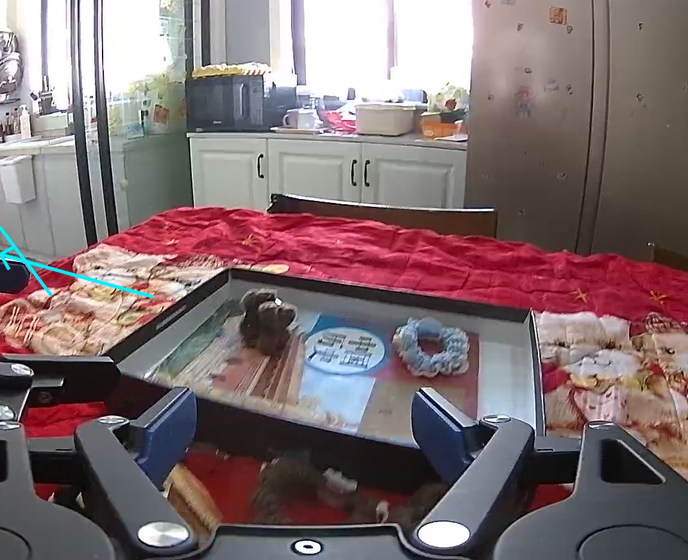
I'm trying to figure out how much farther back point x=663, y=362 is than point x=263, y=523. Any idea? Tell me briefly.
In this image, point x=663, y=362 is behind point x=263, y=523 by roughly 167 millimetres.
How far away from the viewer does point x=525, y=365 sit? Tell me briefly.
Point x=525, y=365 has a depth from the camera of 381 millimetres.
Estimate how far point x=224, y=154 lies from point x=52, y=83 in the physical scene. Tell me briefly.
Taking depth into account, point x=52, y=83 and point x=224, y=154 are 2161 millimetres apart.
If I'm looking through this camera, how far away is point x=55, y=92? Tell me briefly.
Point x=55, y=92 sits 3040 millimetres from the camera.
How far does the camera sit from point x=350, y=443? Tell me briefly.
The camera is separated from point x=350, y=443 by 269 millimetres.
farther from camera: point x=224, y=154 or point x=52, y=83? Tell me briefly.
Ranking point x=224, y=154 and point x=52, y=83 by depth, the farther comes out as point x=52, y=83.
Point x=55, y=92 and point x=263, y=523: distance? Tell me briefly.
The distance from point x=55, y=92 to point x=263, y=523 is 3906 millimetres.
